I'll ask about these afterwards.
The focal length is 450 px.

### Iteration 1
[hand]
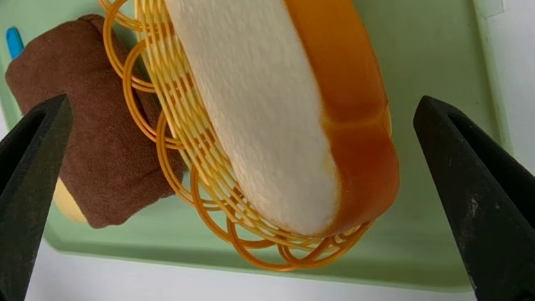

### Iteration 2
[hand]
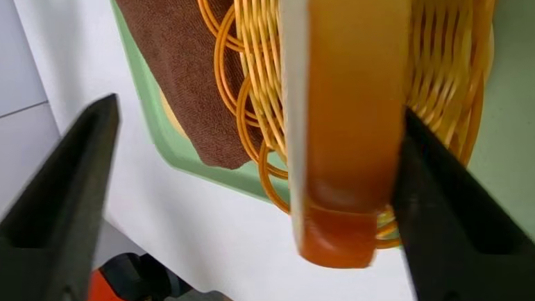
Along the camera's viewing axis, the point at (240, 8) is 190 mm out.
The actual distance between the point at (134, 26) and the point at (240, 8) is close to 81 mm.
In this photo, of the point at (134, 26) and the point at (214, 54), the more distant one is the point at (134, 26).
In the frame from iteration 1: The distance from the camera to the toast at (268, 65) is 148 mm.
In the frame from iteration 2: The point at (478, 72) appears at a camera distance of 154 mm.
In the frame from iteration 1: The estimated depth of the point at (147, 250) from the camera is 330 mm.
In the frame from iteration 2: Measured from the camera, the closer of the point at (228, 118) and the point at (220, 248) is the point at (228, 118).
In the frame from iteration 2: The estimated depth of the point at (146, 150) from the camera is 461 mm.
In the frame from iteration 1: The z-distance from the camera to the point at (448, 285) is 212 mm.
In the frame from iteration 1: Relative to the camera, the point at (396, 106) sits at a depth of 208 mm.
